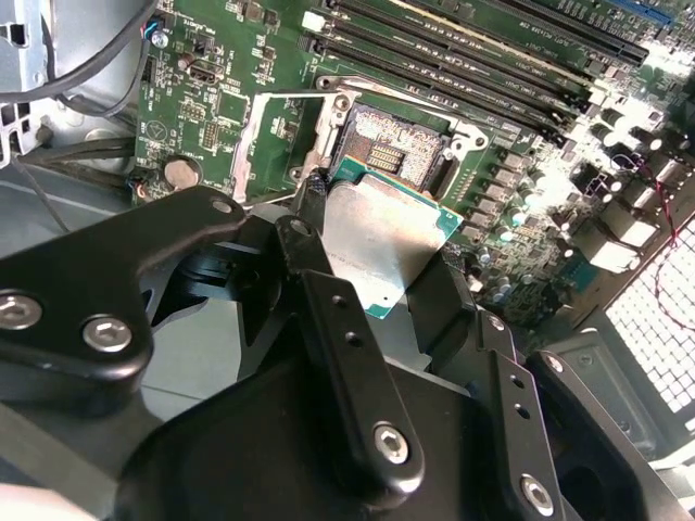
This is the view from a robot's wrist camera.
[request] Depth of the cpu @ x=390, y=248 from the viewer, in mm?
[reply] The camera is 146 millimeters from the cpu @ x=390, y=248.
[request] How far away from the viewer does the open socket @ x=386, y=147 sit, in mm?
[reply] Looks like 250 millimeters.
[request] Find the real distance, not the image one, between the green board @ x=207, y=98 and the cpu @ x=390, y=248. Use mm.
[reply] Approximately 156 millimeters.
[request] Estimate depth: the green board @ x=207, y=98. Use mm.
[reply] About 238 millimeters from the camera.
[request] Depth to the spot at pixel x=626, y=418, please. Use mm.
[reply] About 222 millimeters from the camera.
